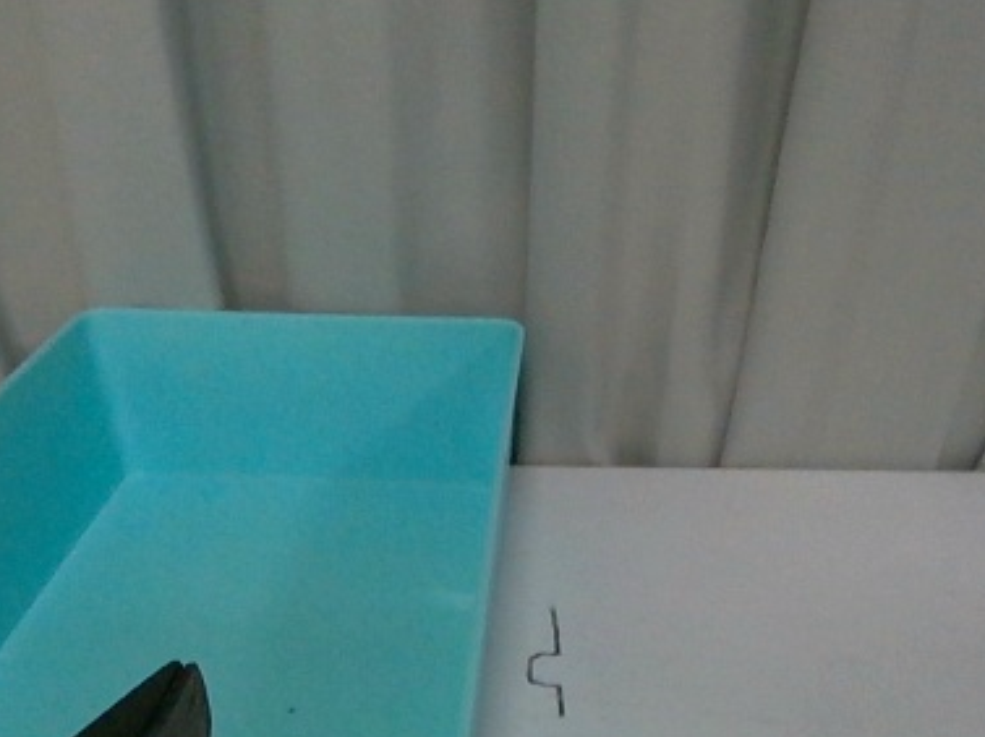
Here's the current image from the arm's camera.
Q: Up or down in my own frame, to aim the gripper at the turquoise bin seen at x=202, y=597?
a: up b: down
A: b
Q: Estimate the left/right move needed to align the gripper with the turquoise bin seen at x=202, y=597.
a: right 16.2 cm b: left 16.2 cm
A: b
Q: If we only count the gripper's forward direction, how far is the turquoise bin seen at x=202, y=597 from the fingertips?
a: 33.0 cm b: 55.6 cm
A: a
